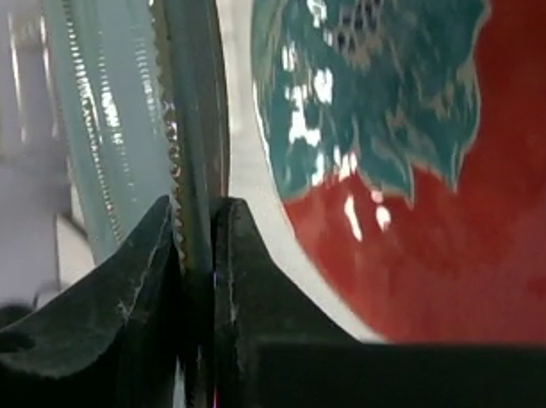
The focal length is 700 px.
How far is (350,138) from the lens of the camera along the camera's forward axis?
0.976ft

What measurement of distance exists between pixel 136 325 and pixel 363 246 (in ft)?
0.71

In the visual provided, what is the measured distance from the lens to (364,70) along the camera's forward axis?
283 millimetres

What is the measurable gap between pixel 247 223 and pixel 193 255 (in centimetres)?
1.7

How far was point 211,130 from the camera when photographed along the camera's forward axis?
12.4 cm

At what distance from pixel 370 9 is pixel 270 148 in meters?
0.09

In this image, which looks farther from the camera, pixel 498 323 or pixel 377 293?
pixel 377 293

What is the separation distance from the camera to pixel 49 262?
90.0cm

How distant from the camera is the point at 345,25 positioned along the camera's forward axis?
28.9cm

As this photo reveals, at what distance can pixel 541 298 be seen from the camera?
214 millimetres

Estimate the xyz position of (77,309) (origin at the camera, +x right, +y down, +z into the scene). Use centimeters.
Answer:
(-2.4, 1.3, 8.6)

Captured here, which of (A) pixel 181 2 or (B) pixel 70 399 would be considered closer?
(B) pixel 70 399

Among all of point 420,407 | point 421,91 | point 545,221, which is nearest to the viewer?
point 420,407

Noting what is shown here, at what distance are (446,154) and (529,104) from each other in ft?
0.14

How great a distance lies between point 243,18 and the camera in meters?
0.41

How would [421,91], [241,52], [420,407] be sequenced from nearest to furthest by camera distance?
[420,407]
[421,91]
[241,52]

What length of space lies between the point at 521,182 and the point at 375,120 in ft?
0.25

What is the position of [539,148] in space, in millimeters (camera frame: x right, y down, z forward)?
(80, -17, 214)

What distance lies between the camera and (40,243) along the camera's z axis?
888 millimetres

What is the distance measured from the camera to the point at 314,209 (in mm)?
315

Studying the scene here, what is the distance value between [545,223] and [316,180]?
11.9 centimetres

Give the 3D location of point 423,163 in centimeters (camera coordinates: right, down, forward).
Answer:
(5.5, -1.6, 26.2)

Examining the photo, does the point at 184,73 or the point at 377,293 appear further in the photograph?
the point at 377,293
